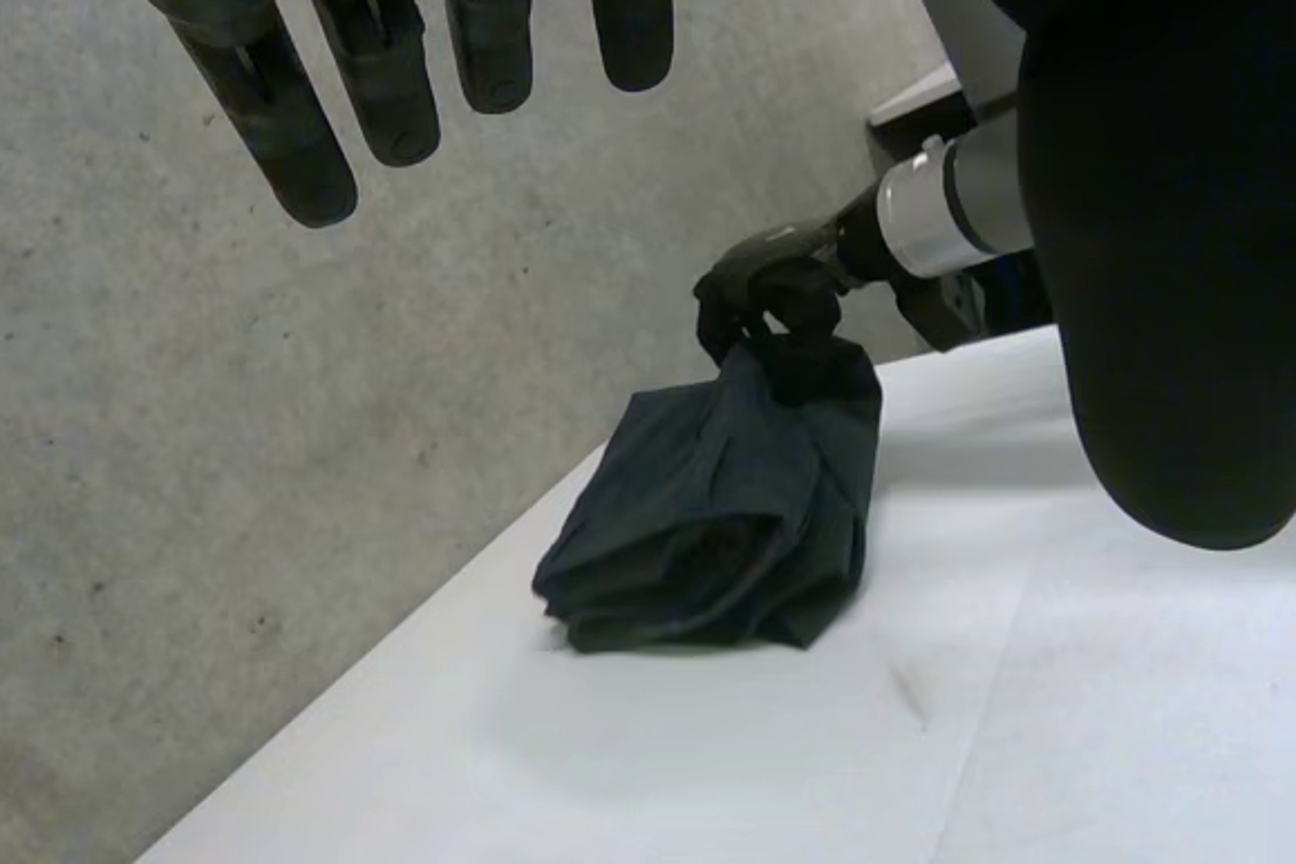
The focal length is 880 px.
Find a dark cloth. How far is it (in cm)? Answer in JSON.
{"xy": [715, 533], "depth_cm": 47.8}
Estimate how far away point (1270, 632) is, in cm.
32.9
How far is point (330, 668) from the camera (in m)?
0.715
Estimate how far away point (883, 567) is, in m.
0.488
